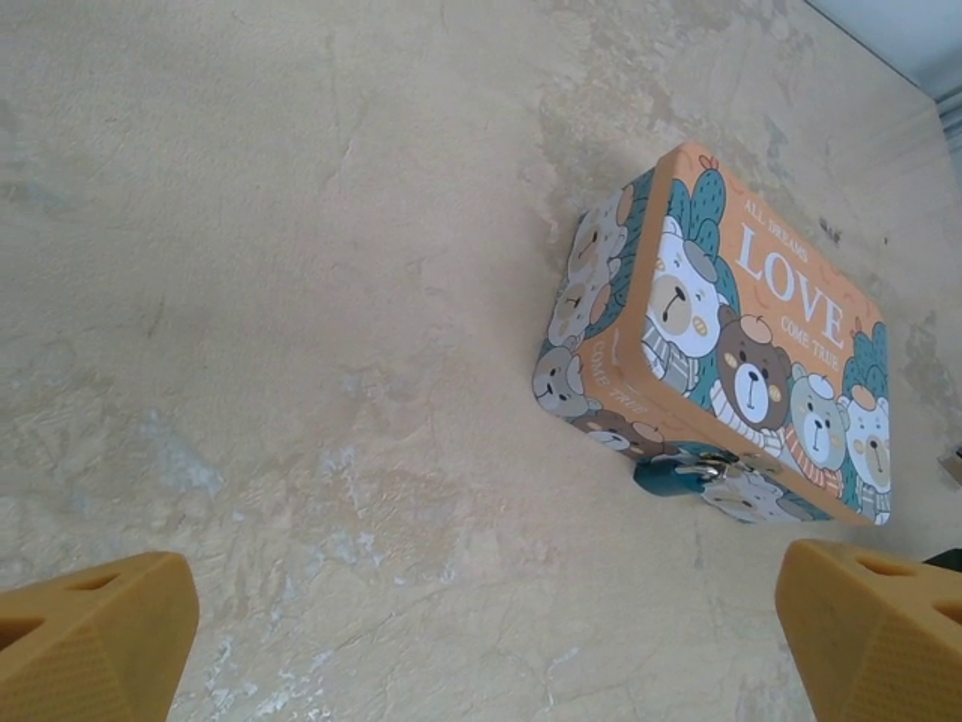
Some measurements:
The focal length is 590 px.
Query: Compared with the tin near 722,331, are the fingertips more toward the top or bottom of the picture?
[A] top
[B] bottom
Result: B
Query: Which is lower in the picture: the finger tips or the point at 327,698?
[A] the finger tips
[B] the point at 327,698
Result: B
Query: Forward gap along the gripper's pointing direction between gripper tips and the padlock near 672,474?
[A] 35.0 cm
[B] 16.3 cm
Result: B
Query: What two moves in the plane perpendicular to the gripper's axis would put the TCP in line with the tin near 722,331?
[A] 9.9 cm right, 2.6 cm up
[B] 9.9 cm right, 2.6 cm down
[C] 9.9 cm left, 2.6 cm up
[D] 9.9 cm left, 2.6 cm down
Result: B
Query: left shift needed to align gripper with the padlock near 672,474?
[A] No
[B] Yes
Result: A
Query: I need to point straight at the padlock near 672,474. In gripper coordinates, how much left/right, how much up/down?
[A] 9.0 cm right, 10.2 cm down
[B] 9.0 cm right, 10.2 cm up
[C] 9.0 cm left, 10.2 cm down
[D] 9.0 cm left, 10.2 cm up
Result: A
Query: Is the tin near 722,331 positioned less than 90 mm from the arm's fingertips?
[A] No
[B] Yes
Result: A
